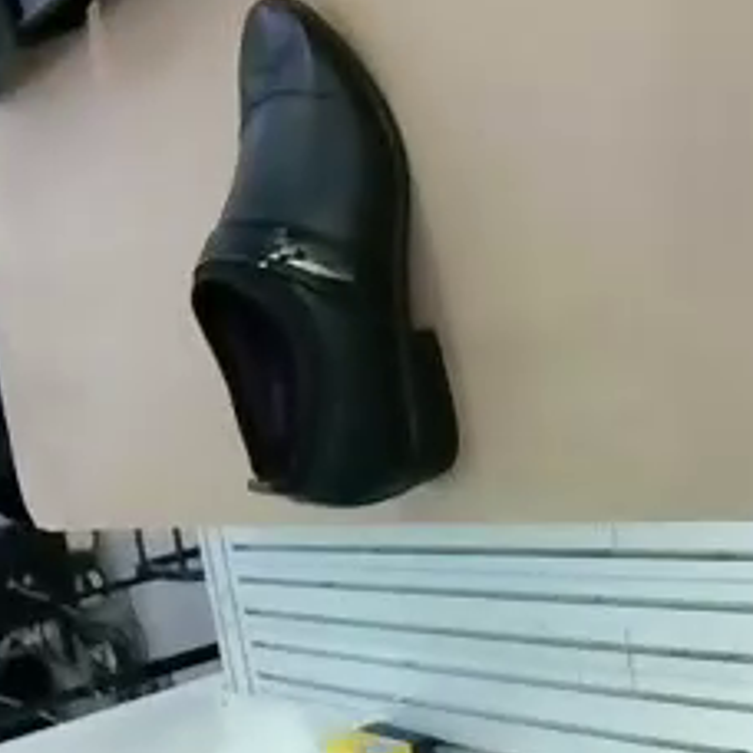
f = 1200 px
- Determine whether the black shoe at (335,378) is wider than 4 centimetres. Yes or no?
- Yes.
